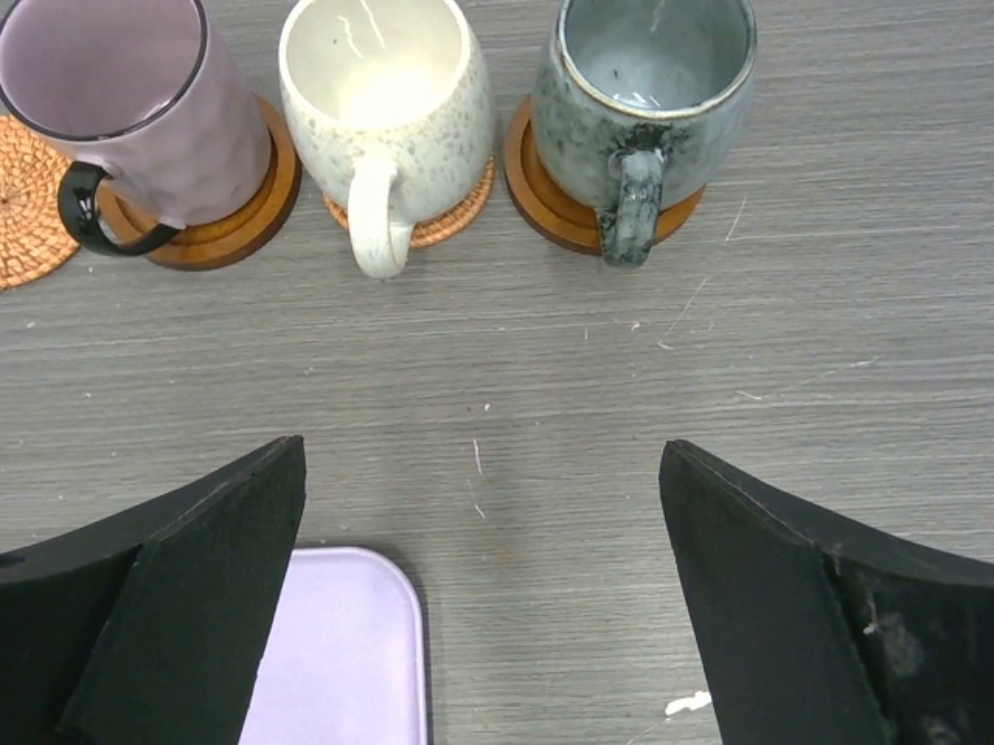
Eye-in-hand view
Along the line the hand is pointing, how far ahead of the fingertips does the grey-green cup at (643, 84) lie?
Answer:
22.2 centimeters
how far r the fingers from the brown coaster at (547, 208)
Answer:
20.2 centimeters
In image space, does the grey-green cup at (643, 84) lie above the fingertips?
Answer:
yes
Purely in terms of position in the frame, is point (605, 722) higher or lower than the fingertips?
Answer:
lower
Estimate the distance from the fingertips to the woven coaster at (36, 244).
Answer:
31.7 centimeters
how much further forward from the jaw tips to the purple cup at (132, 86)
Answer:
22.1 centimeters
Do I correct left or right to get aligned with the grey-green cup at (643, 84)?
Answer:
right
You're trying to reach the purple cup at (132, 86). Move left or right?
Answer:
left
